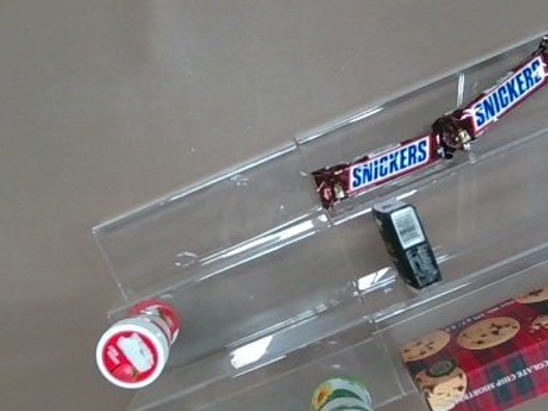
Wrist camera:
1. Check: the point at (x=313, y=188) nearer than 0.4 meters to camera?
Nope
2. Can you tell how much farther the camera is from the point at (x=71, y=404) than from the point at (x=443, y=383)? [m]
Around 0.23 meters
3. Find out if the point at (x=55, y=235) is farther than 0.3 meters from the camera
Yep
